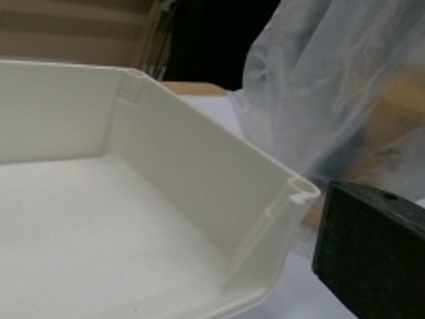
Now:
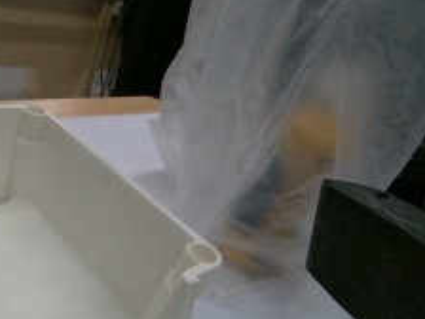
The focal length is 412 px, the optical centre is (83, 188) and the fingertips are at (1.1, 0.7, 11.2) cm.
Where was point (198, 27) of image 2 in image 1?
out of view
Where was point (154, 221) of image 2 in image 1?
[254, 163]
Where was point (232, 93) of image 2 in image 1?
[343, 50]
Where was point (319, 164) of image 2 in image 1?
[418, 118]
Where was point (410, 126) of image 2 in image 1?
out of view
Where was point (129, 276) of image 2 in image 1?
[224, 214]
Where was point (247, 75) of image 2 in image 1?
[362, 31]
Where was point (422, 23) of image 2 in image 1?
out of view
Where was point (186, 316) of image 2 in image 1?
[290, 235]
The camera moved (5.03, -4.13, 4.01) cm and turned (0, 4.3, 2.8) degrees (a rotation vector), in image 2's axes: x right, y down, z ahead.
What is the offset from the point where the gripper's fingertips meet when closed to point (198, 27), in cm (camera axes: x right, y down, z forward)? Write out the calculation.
Match in image 1: out of view, so can't triangulate
Depth ≈ 29.6 cm
Right of the camera = (x - centre x) × depth / focal length = (198 - 83) × 29.6 / 412 = 8.3 cm
Down from the camera = (y - centre y) × depth / focal length = (27 - 188) × 29.6 / 412 = -11.6 cm
From the fingertips = (right, down, depth) - fingertips = (8.3, -11.6, 29.6) - (1.1, 0.7, 11.2) = (7.2, -12.3, 18.4) cm
If I closed now, would that point be between the fingertips? no
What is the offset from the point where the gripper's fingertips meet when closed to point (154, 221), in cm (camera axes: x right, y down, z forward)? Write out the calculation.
Match in image 1: (254, 163)
Lens distortion: small
Without the rotation = (254, 163) rotated by (0, -4.3, -2.8) degrees = (217, 156)
Parallax in y = 156 - 221 = -65 px
Pixels from centre = 156 - 188 = -32 px
Depth = (focal length × move down - pixels from centre × move ahead) / parallax = (412 × (-4.13) - (-32) × 4.01) / (-65) = (-1701.56 - (-128.32)) / (-65) = -1573.24 / (-65) = 24.2 cm
Right of the camera = (x - centre x) × depth / focal length = (154 - 83) × 24.2 / 412 = 4.2 cm
Down from the camera = (y - centre y) × depth / focal length = (221 - 188) × 24.2 / 412 = 1.9 cm
From the fingertips = (right, down, depth) - fingertips = (4.2, 1.9, 24.2) - (1.1, 0.7, 11.2) = (3.1, 1.2, 13.0) cm
If I closed now, would that point be between the fingertips? no
